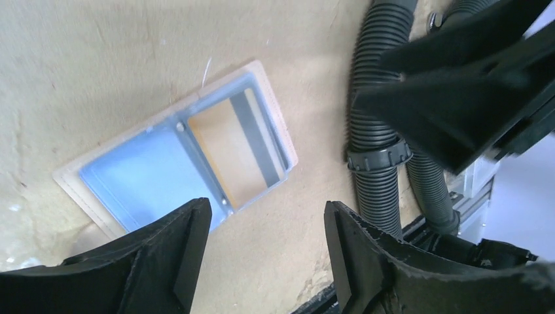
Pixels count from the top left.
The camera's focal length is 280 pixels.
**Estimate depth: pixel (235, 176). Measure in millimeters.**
Looks like 230 millimeters.

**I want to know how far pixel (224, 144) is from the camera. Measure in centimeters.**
Around 22.0 centimeters.

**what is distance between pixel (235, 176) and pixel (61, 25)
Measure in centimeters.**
The distance is about 14.3 centimeters.

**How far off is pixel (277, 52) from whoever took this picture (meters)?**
It's 0.243 meters away.

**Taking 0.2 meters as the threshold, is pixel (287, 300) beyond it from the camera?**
Yes.

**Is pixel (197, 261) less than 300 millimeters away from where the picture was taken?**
Yes.

